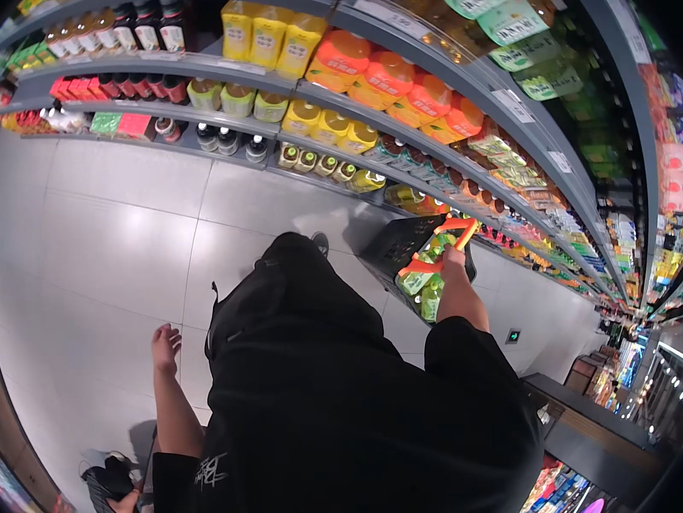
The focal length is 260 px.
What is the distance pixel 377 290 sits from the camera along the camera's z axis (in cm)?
176.6

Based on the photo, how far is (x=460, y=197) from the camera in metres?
1.026

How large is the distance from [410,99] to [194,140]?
1065mm

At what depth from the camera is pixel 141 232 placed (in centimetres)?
114.7

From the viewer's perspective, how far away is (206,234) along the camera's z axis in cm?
124.3

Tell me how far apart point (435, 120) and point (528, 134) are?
214mm

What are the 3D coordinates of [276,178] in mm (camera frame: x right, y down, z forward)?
(-334, -405, 1289)

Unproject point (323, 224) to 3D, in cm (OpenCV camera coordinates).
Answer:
(-10.0, -17.5, 144.8)

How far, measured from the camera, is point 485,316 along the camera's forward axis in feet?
1.353

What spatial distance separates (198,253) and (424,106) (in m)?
1.254

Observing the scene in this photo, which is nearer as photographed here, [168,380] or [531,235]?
[168,380]

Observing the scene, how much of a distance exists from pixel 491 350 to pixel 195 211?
138.1 centimetres

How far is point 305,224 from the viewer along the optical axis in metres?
1.409

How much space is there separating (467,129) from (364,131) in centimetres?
37.8

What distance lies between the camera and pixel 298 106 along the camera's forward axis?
2.205 ft

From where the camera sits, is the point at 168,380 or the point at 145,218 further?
the point at 145,218

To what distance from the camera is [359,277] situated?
6.045 ft

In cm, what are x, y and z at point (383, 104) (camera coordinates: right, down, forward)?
(9.5, -32.9, 49.3)

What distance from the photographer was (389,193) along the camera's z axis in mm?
1398

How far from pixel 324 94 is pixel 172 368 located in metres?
0.722

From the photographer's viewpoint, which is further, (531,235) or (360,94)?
(531,235)
